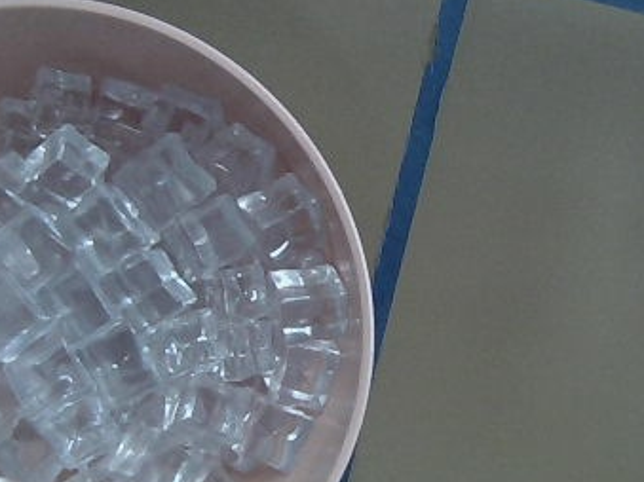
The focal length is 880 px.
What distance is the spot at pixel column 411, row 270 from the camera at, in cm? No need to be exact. Roughly 36 centimetres
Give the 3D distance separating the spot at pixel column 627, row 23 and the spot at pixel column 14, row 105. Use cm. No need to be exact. Roughly 24 centimetres
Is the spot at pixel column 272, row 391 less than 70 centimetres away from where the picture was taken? Yep
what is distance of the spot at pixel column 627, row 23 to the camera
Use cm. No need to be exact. Roughly 35 centimetres
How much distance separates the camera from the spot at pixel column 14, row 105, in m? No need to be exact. Roughly 0.33 metres
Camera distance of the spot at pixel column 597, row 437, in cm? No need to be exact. Roughly 36 centimetres
